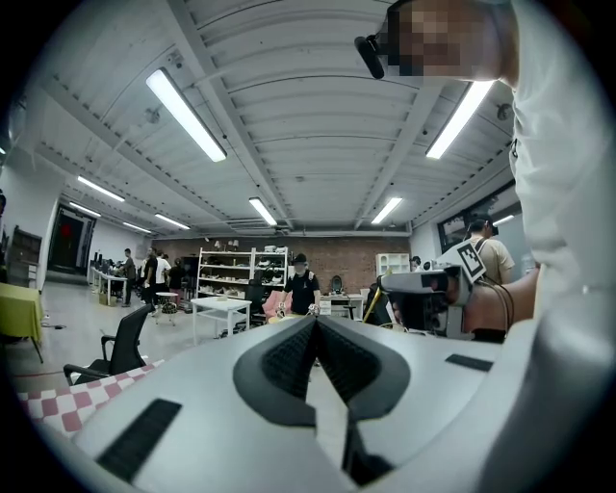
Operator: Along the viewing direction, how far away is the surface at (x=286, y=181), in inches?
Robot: 99.3 in
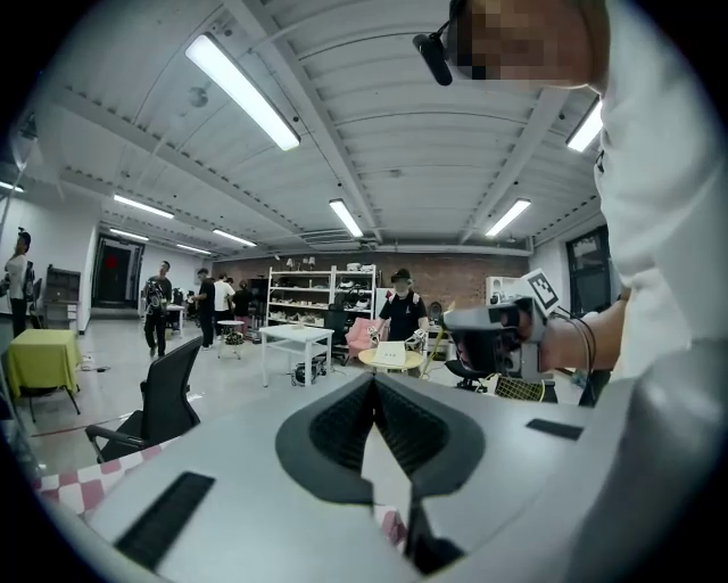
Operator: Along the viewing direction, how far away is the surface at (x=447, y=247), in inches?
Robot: 143.8 in
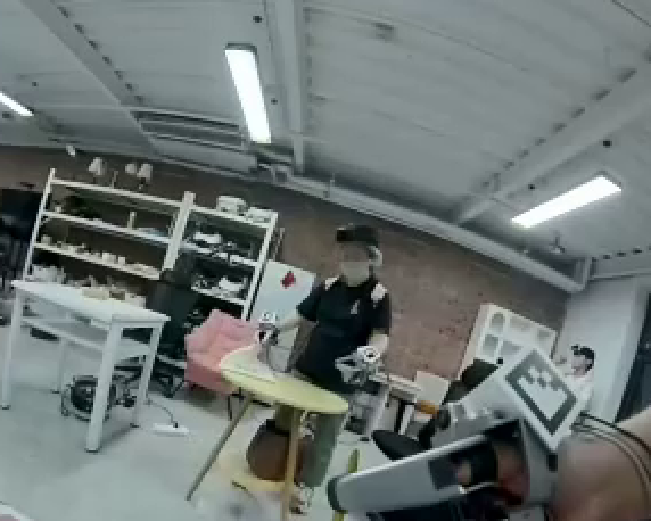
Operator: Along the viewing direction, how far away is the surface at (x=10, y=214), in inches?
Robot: 151.3 in
